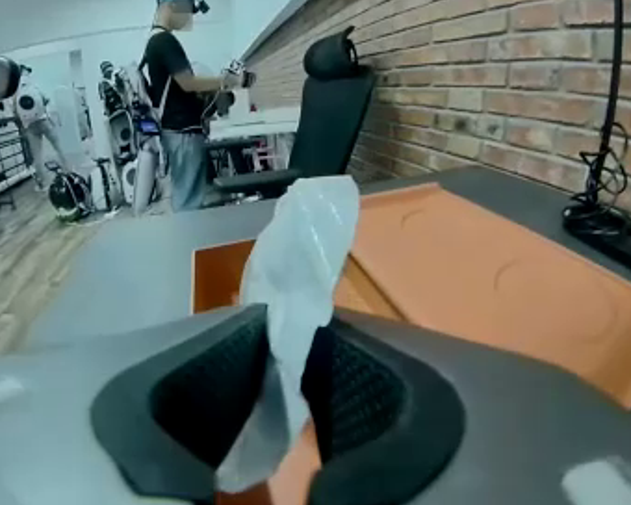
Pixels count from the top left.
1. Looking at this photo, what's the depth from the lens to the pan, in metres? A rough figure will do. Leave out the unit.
not in view
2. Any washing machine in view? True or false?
false
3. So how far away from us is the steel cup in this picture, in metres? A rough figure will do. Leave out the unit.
can't see any steel cup
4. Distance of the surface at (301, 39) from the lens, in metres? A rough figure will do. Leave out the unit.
1.41
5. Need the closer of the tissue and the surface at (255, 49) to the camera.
tissue
